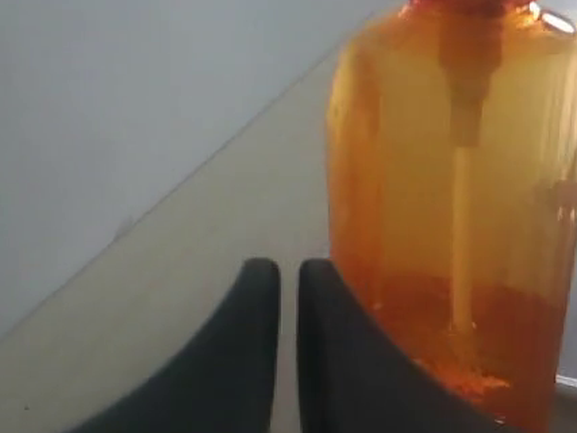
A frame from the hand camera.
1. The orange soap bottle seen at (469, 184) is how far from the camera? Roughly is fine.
around 17 cm
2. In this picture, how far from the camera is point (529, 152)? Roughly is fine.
around 17 cm
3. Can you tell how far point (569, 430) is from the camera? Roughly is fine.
around 31 cm
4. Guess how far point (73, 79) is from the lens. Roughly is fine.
around 38 cm
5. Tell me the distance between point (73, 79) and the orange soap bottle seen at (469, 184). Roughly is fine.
around 28 cm
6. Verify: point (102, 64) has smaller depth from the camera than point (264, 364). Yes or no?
no
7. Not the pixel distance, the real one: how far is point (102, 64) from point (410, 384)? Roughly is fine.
around 36 cm
